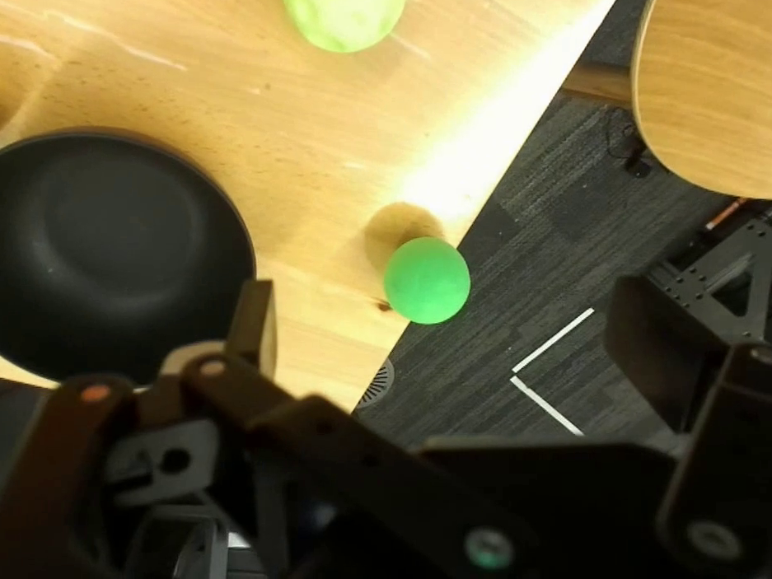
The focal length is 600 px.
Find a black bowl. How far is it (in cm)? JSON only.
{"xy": [92, 246], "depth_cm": 40.8}
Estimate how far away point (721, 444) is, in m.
0.082
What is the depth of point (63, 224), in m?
0.398
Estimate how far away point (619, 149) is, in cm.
131.7
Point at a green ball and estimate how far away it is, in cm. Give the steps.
Position in the image: (426, 277)
Edges: (391, 258), (463, 303)
Size in pixels = √((463 - 391)² + (303 - 258)²) = 85 px
Real size ≈ 6.1 cm
Distance = focal length × real size / size in pixels = 600 × 6.1 / 85 = 43.1 cm
